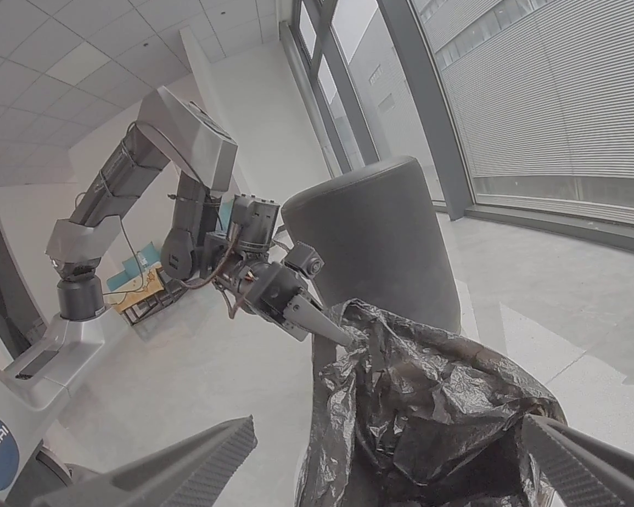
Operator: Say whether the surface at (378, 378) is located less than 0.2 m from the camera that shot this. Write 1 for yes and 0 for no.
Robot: 0
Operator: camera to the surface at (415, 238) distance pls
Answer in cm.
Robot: Approx. 50.8 cm.
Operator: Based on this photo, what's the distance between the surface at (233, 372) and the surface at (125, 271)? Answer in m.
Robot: Approx. 3.860 m.
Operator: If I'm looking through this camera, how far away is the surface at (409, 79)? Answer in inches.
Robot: Approx. 53.1 in.
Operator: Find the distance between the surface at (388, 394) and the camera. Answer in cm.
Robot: Approx. 24.2 cm.
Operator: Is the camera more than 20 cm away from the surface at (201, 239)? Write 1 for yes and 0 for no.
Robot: 1
